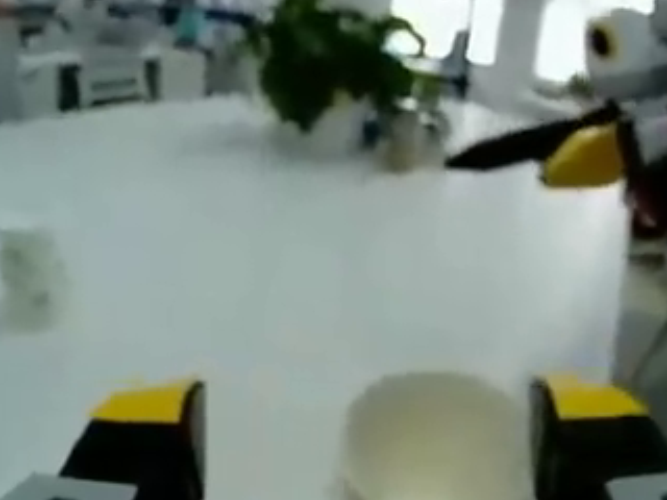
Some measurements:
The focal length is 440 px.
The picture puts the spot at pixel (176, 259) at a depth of forty-three centimetres.
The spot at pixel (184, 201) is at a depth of fifty-seven centimetres.
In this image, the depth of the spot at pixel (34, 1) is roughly three hundred thirty-three centimetres.
